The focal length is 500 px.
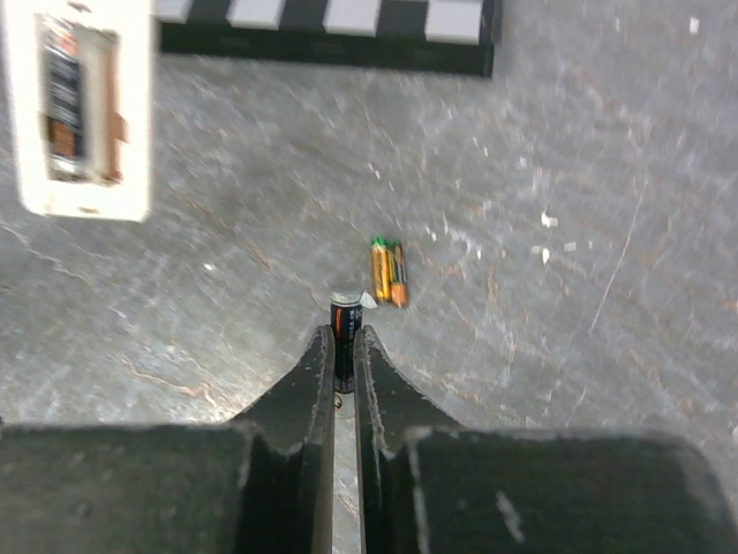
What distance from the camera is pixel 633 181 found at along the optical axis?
0.340 metres

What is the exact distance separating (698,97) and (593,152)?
0.090 m

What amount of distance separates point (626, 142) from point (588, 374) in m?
0.166

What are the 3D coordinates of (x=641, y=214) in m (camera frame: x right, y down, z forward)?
(0.179, -0.041, 0.332)

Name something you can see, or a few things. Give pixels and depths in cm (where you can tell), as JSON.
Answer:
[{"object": "black-and-white checkered board", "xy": [326, 23]}, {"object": "dark battery", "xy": [346, 324], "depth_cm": 14.1}]

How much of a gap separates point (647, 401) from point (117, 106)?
0.305 metres

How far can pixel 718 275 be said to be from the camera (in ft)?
1.036

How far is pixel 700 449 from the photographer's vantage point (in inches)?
11.15

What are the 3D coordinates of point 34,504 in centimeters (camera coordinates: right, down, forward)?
(-2.1, 1.4, 3.0)

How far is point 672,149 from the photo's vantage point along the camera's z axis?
0.347 m

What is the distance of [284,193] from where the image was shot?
13.72 inches

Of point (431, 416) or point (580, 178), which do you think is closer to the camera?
point (431, 416)

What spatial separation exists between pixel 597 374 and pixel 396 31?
259mm

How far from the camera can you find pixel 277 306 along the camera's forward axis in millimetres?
321

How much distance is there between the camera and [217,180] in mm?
354

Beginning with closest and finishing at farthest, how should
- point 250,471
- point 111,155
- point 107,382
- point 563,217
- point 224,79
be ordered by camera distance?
1. point 250,471
2. point 111,155
3. point 107,382
4. point 563,217
5. point 224,79

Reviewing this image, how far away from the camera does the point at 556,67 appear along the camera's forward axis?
37.4cm

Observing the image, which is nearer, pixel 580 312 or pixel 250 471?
pixel 250 471
